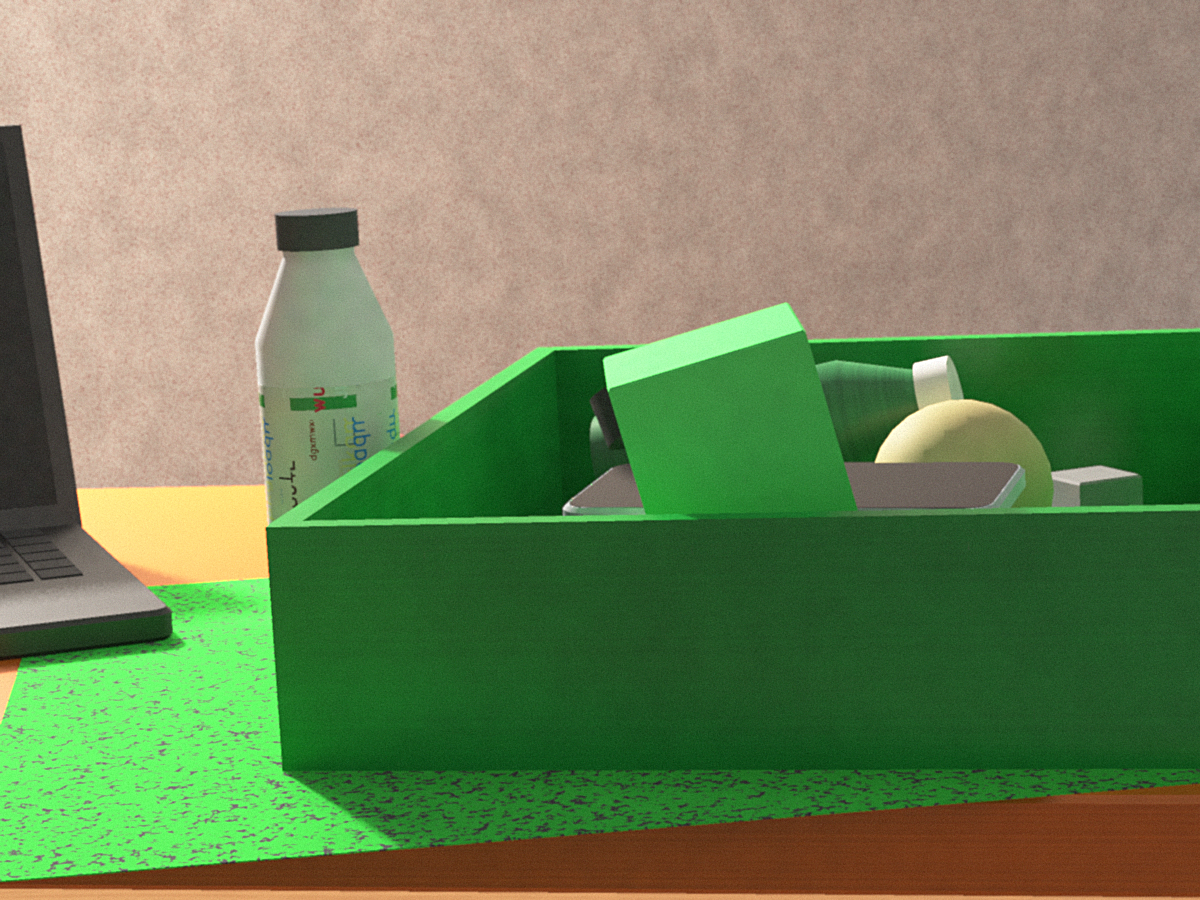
Looking through the camera, the surface at (882, 147) is about 545.7cm away.
When the cube near (729, 420) and the surface at (503, 330) are compared by camera distance, the farther is the surface at (503, 330).
Seen from the camera, the surface at (328, 879) lies at a depth of 91.6cm.
Measured from the camera, the farther of the surface at (328, 14) and the surface at (914, 481) is the surface at (328, 14).
From the lens, the surface at (339, 383) is about 111.7cm away.
The distance between the camera and the surface at (946, 756) comes out to 90.2cm.
